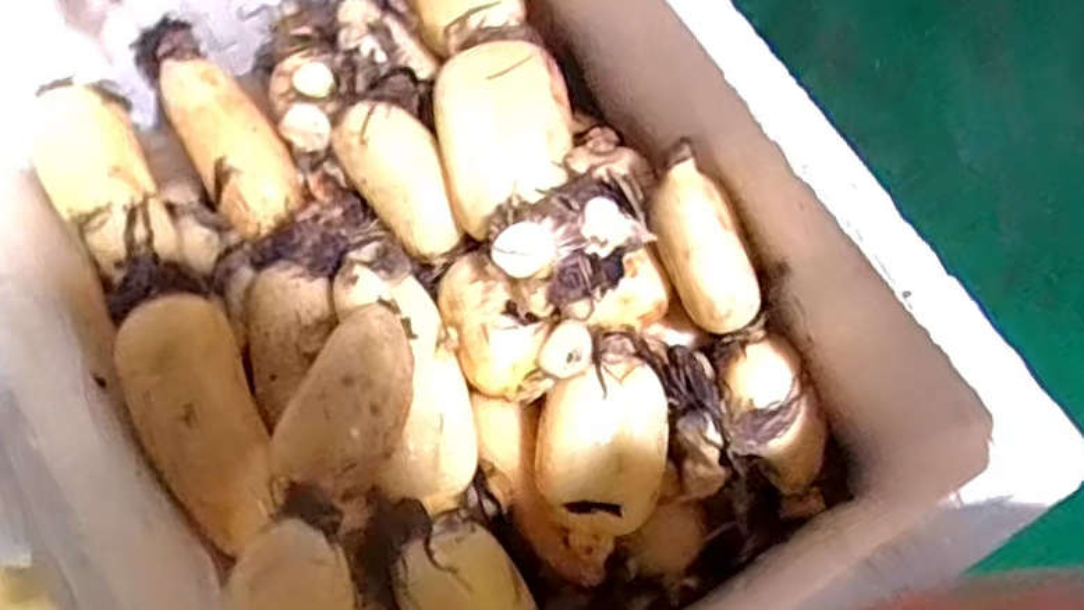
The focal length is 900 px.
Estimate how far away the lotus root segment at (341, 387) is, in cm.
48.5
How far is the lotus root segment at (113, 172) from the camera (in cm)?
60.0
